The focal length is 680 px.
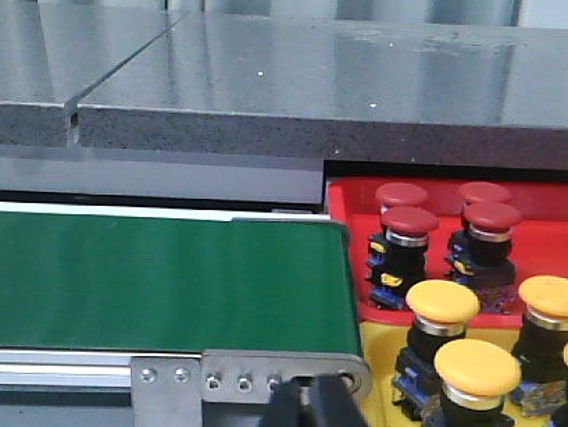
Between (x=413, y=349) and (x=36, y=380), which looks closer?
(x=36, y=380)

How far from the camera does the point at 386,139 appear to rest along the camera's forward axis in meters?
0.604

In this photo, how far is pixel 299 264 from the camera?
407mm

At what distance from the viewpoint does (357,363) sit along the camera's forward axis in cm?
32.2

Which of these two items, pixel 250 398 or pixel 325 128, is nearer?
pixel 250 398

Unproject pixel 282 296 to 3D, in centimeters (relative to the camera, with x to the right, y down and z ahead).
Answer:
(-0.1, 4.6, 37.2)

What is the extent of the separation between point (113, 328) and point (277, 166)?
322 millimetres

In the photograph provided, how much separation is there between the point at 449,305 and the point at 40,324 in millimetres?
207

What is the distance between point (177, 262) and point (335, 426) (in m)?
0.319

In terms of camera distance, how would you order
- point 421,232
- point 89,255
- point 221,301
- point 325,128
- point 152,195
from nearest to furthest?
point 221,301 → point 89,255 → point 421,232 → point 325,128 → point 152,195

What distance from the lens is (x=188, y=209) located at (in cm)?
65.4

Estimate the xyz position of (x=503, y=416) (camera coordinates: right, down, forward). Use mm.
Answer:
(107, 99, 328)

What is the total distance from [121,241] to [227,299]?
0.316 feet

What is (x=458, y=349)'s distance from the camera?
319mm

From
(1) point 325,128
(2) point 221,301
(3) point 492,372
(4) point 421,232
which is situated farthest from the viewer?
(1) point 325,128

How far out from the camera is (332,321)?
350mm

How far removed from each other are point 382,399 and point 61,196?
39.5cm

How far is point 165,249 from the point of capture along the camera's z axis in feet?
1.373

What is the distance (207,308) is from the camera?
1.174 ft

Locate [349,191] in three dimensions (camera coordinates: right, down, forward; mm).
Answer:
(61, -21, 633)

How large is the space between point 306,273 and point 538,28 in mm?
915

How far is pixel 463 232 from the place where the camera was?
0.519 m

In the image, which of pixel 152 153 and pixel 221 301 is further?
pixel 152 153
